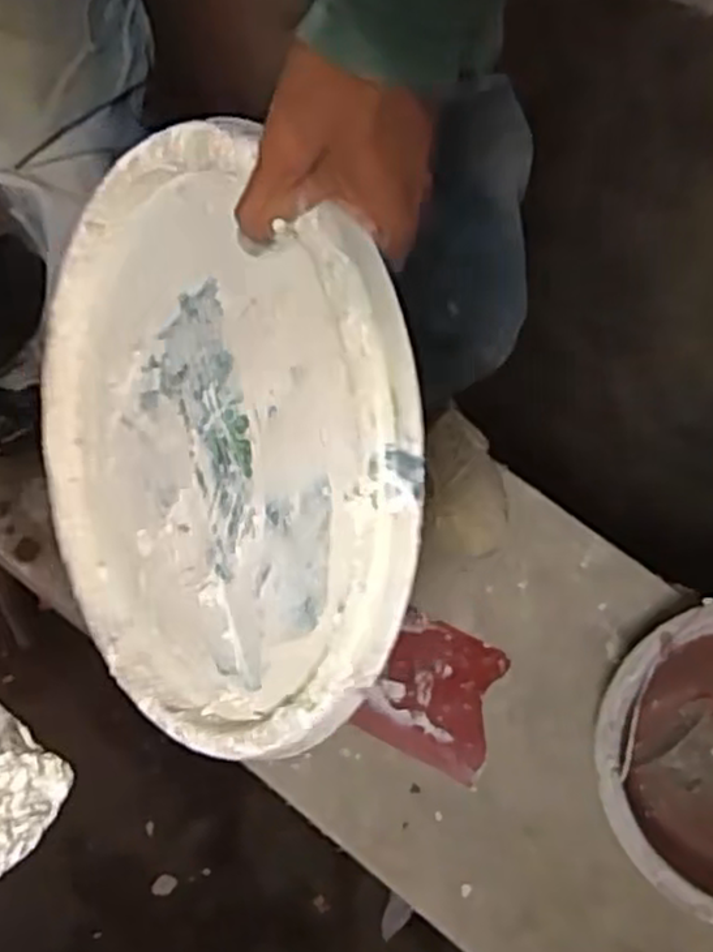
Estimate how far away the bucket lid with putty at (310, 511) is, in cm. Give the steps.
Edges: (233, 120), (233, 761)
True span ~ 31.8 cm
Apparent span = 761 - 120 = 641 px
Focal length ~ 910 px
Distance = focal length * true span / apparent span = 910 * 31.8 / 641 = 45.1 cm
